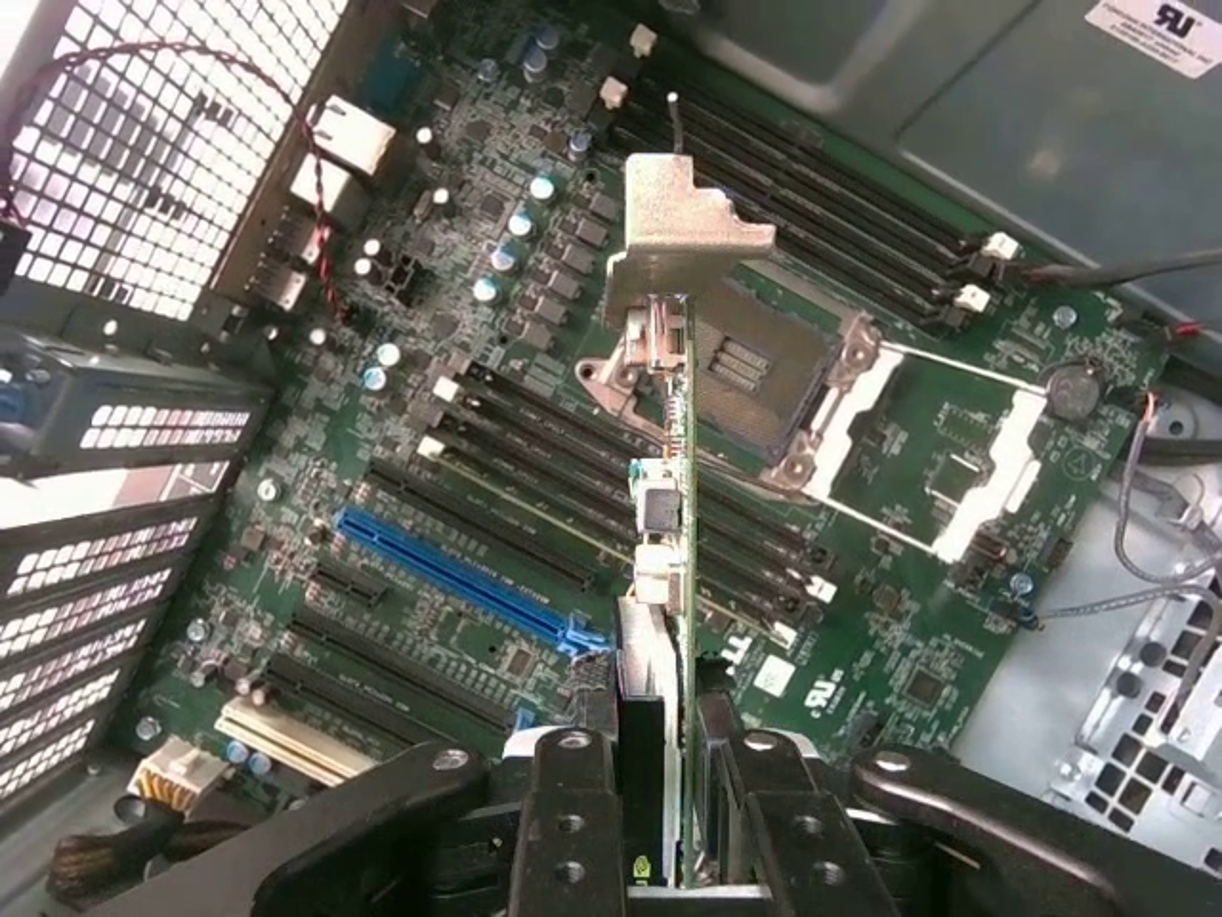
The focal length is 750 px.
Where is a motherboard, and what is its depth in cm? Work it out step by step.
Location: (409, 577)
Edges: (269, 335), (1004, 651)
Apparent size = √((1004 − 269)² + (651 − 335)²) = 800 px
Physical size ≈ 29.8 cm
Distance from the camera = focal length × physical size ÷ apparent size = 750 × 29.8 ÷ 800 = 27.9 cm
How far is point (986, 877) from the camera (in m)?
0.087
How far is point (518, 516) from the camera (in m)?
0.274
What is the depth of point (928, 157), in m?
0.261
